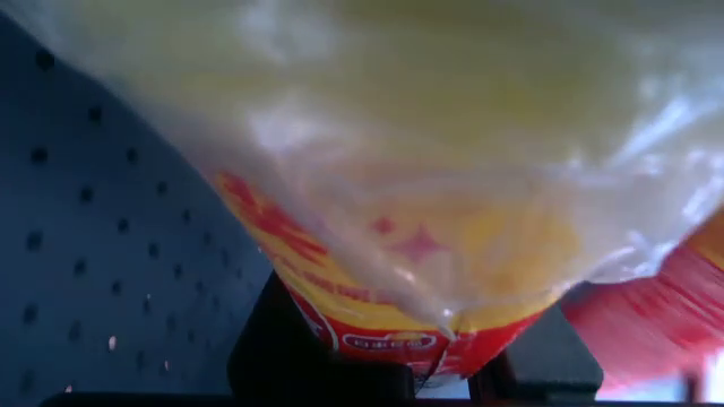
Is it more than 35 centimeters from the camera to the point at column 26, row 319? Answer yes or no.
No

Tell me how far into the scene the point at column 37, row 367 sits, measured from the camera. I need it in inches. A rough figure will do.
6

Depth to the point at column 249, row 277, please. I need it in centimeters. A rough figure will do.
27

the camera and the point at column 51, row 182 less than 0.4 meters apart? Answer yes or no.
Yes

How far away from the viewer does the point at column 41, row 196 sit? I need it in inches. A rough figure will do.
6

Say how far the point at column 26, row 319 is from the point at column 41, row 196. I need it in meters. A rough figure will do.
0.05

